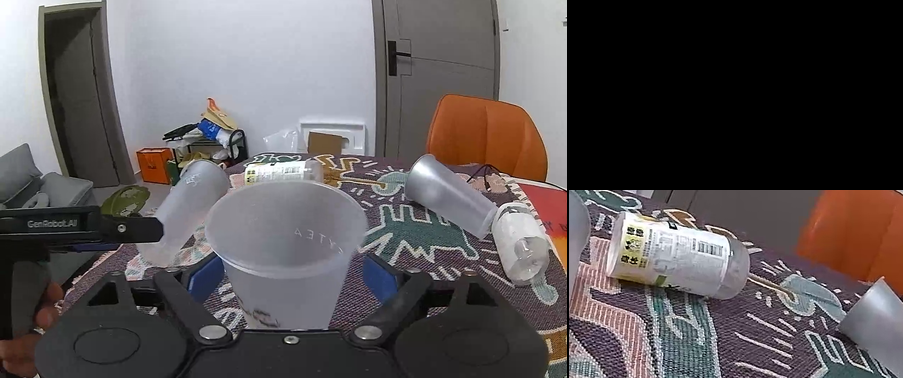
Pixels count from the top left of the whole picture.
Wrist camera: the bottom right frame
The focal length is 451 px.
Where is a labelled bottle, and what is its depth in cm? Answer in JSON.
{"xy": [679, 263], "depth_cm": 40.6}
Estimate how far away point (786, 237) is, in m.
2.010
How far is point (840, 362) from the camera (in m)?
0.471
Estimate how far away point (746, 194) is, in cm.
189.2
